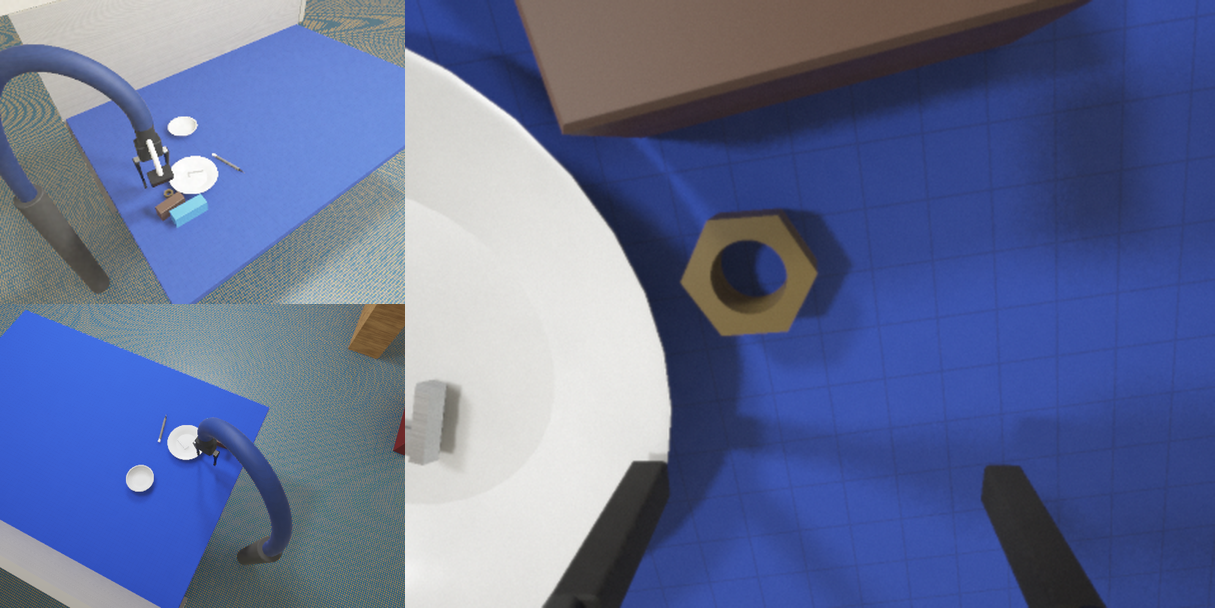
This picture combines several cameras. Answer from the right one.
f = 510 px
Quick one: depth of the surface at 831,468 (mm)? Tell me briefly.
Somewhere near 140 millimeters.
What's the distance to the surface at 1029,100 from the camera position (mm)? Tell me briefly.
112 millimeters or so.
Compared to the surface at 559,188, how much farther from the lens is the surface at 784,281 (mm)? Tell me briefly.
The surface at 784,281 sits 26 millimeters further back.
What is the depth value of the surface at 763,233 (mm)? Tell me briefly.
107 millimeters, roughly.
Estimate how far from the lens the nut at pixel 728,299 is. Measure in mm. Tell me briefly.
It's about 116 millimeters away.
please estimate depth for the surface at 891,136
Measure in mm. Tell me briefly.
About 114 millimeters from the camera.
